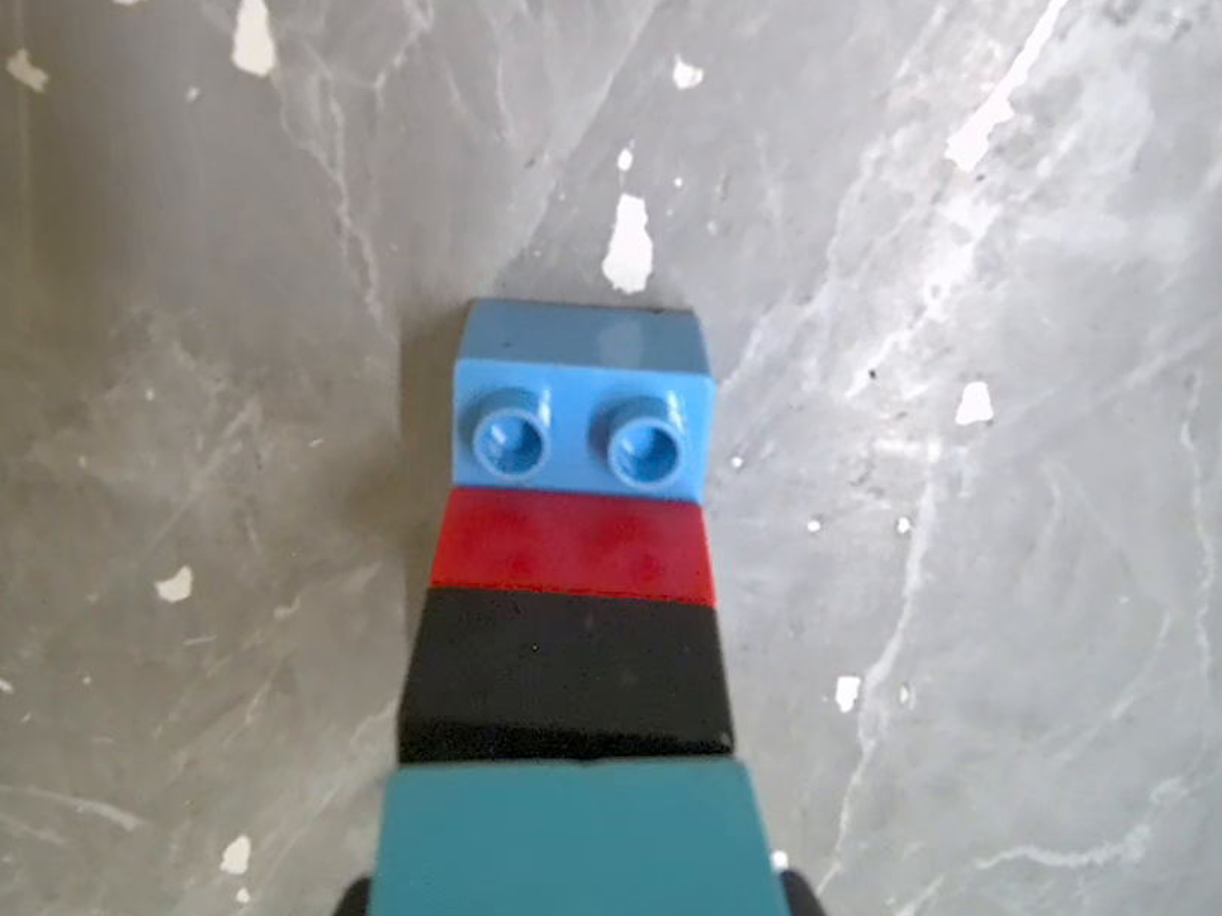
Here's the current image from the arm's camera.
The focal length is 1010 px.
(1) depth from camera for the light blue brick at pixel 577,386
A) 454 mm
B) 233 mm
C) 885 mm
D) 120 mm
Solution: D
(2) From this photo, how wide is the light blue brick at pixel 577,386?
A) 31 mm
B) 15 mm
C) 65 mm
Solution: A
